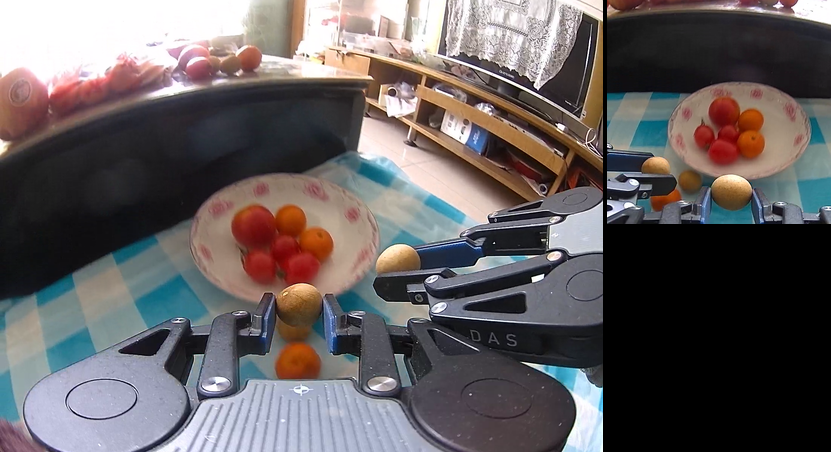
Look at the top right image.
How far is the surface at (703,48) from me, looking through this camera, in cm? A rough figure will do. About 35cm
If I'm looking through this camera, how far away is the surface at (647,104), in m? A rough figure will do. About 0.37m
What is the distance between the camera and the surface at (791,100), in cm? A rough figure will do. About 30cm
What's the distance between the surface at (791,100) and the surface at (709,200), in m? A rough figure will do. About 0.23m
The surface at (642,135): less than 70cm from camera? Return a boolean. True
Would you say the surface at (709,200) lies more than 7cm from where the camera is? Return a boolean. True
